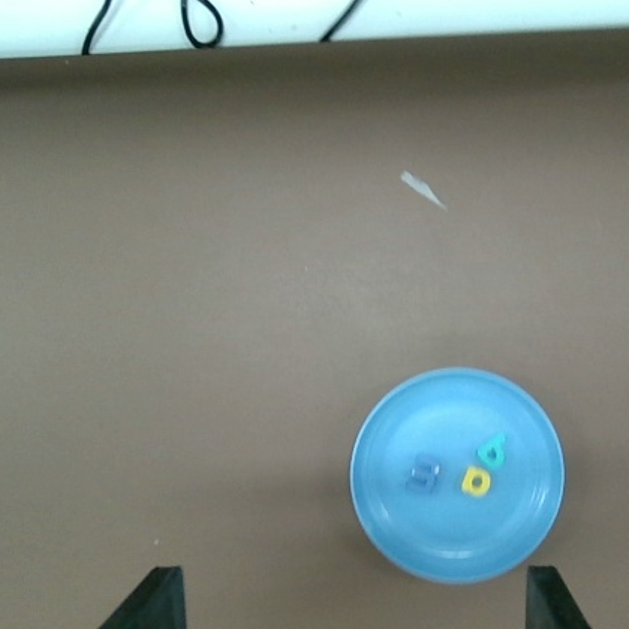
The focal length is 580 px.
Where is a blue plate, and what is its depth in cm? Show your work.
Location: (457, 476)
Endpoints: (457, 369), (457, 583)
Apparent size = 583 - 369 = 214 px
Physical size ≈ 19.8 cm
Distance from the camera = focal length · physical size / apparent size = 580 · 19.8 / 214 = 53.7 cm
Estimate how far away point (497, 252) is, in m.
0.56
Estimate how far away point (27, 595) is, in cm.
56.2
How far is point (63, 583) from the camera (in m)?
0.56
